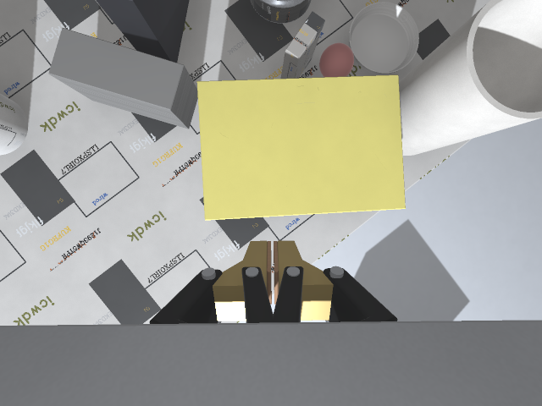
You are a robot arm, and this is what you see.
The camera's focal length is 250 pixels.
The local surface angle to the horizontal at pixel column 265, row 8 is 90 degrees.
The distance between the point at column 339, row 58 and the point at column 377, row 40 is 90mm.
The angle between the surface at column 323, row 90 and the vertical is 90 degrees.
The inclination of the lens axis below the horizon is 87 degrees.
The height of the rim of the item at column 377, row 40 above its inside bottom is 13mm.
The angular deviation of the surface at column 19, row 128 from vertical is 8 degrees.
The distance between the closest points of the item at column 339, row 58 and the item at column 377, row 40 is 8mm.
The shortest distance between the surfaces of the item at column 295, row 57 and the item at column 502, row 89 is 107mm.
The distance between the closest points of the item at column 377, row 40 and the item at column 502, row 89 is 17mm.
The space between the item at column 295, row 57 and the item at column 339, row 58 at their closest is 11mm.
